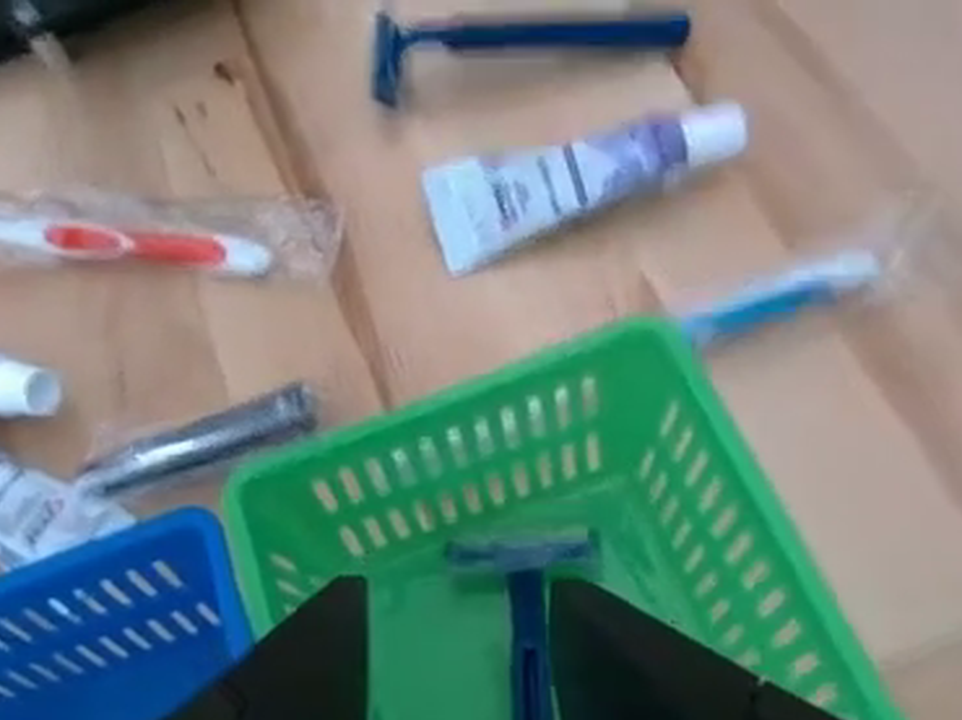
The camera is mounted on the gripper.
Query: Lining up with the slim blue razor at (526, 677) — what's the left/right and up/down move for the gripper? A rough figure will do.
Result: right by 25 millimetres, down by 67 millimetres
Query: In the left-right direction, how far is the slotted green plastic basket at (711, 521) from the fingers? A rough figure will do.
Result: right by 64 millimetres
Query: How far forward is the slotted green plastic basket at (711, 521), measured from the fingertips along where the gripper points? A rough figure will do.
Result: roughly 82 millimetres
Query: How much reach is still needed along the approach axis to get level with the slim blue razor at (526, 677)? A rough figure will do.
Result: roughly 90 millimetres
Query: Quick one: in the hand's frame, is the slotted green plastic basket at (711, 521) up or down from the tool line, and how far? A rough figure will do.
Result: down by 20 millimetres
